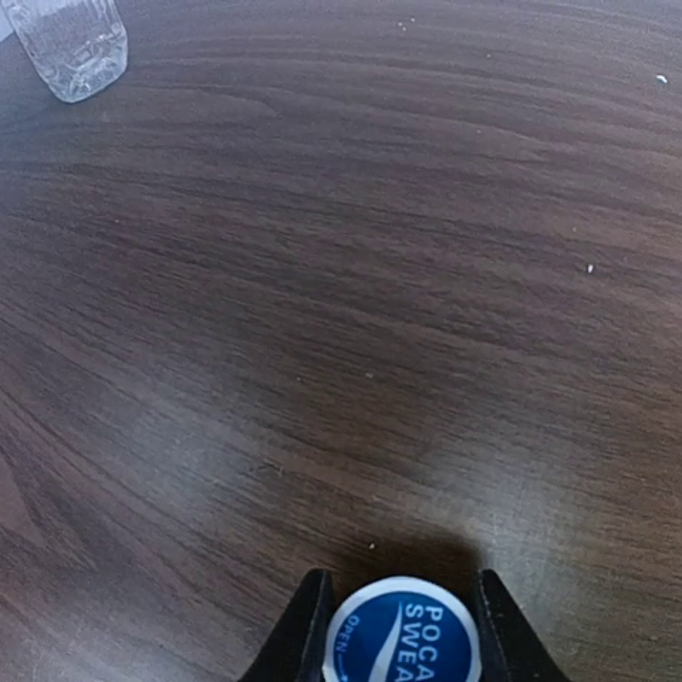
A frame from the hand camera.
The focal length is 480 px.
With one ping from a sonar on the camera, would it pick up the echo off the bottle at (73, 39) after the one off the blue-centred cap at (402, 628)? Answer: Yes
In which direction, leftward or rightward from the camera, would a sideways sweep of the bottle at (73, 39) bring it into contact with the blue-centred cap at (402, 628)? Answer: Rightward
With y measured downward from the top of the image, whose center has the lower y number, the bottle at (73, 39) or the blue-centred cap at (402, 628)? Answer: The bottle
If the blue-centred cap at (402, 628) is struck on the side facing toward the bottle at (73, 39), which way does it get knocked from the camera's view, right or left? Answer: Right
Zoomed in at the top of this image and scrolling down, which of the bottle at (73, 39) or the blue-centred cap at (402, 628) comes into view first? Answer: The bottle
